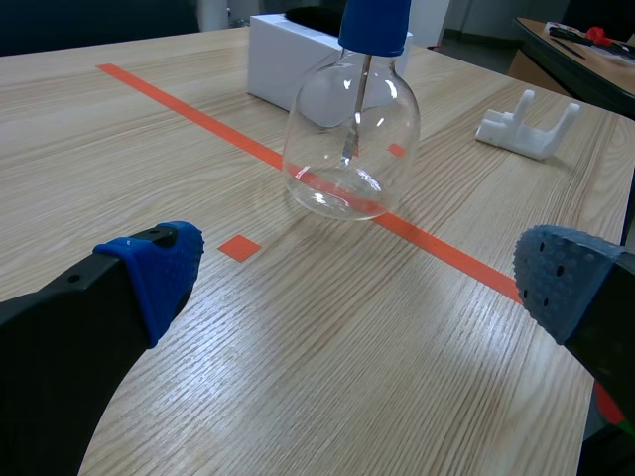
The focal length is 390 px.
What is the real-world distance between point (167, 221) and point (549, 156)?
0.38 m

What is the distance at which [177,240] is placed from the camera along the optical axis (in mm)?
96

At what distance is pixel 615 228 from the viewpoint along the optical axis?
33.2cm

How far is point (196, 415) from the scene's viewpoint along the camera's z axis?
0.16 meters

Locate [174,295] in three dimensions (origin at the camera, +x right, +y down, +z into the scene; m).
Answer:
(-0.037, 0.013, 0.097)

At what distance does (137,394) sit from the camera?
164 millimetres

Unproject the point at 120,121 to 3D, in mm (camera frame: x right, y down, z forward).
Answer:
(-174, -108, 337)

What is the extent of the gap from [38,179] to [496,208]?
0.34m

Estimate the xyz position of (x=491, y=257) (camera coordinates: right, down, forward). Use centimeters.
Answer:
(12.1, 0.9, 27.5)

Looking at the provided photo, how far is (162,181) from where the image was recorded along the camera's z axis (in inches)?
11.03

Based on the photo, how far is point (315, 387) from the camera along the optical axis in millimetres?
180

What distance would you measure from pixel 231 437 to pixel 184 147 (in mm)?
241

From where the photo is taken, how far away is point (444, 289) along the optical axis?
24.3 cm

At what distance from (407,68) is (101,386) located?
635mm

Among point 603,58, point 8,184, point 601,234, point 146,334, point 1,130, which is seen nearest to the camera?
point 146,334

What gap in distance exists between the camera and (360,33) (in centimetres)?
21.8

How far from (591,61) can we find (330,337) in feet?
3.56

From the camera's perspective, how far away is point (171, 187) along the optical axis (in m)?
0.28

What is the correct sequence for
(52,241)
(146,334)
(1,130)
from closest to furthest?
(146,334), (52,241), (1,130)

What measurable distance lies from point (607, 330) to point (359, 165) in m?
0.19

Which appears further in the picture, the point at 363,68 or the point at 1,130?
the point at 1,130

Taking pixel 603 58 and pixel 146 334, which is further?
pixel 603 58

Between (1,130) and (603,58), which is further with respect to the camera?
(603,58)
